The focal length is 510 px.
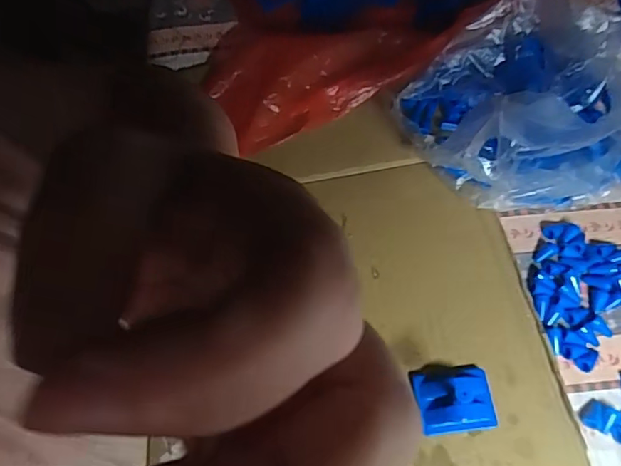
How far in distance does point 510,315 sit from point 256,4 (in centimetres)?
35.8

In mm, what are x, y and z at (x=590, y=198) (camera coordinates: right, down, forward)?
(198, -24, 360)

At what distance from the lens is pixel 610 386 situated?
315 millimetres

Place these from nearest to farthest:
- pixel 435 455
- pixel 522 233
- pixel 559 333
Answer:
pixel 435 455 < pixel 559 333 < pixel 522 233

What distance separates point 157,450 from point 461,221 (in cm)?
24.8

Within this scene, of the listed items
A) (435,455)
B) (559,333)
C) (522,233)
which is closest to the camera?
(435,455)

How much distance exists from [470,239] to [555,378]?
4.03 inches

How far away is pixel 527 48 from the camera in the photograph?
377mm

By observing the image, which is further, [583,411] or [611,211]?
[611,211]

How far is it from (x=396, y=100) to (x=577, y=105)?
4.89 inches

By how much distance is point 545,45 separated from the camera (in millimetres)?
372

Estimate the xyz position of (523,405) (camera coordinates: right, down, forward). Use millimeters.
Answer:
(130, 104, 308)

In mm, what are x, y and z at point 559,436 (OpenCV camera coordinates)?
(147, 120, 301)

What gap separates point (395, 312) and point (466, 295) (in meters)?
0.049

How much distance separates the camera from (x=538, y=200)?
0.355m

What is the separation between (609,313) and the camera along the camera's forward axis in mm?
334

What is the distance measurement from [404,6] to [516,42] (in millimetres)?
125

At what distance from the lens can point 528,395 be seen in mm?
310

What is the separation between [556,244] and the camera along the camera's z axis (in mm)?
353

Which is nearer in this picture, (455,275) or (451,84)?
(455,275)

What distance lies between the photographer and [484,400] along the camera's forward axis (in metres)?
0.302

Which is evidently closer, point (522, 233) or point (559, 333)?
point (559, 333)

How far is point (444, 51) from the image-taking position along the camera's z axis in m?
0.389
